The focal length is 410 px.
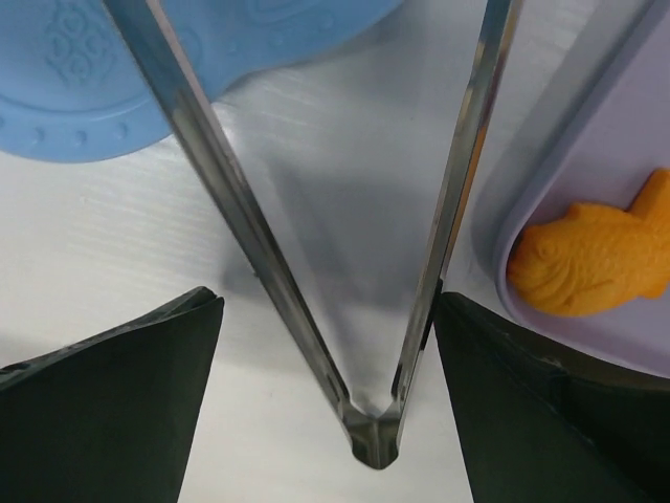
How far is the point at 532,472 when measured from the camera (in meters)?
0.079

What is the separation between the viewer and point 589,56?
11.0 centimetres

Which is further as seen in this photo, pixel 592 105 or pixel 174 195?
pixel 174 195

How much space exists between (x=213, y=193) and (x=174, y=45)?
0.144 feet

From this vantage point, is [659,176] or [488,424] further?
[659,176]

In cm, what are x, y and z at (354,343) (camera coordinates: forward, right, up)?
(16.9, 0.9, -3.9)

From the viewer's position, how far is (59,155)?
11.4 cm

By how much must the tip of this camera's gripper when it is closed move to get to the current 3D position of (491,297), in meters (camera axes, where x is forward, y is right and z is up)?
(0.003, 0.062, 0.000)

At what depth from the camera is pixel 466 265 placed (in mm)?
146

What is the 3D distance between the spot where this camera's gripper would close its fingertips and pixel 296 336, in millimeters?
25

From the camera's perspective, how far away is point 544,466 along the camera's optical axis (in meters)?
0.075

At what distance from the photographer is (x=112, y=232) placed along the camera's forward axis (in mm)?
149

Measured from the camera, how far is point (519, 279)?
0.420 ft

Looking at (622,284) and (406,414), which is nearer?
(622,284)

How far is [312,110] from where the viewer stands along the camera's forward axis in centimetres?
12.2

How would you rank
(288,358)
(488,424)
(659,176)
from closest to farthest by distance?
(488,424) → (659,176) → (288,358)

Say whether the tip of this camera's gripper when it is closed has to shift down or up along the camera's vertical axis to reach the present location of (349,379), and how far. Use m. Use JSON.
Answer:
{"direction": "down", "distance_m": 0.039}

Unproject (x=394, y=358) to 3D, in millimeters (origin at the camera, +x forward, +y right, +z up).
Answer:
(172, 26, -46)

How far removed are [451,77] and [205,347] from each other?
11.2cm

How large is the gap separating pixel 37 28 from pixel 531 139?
13.9 cm

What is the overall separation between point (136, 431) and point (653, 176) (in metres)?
0.155

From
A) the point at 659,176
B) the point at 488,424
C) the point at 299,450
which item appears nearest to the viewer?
the point at 488,424

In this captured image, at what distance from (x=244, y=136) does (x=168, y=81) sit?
0.031 m

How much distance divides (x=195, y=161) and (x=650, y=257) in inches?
5.46

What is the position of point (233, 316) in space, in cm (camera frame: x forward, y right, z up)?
(16.6, -4.0, -2.8)

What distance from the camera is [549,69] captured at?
113mm

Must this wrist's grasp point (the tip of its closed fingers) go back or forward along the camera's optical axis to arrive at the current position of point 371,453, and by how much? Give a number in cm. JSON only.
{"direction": "forward", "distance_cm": 4.2}
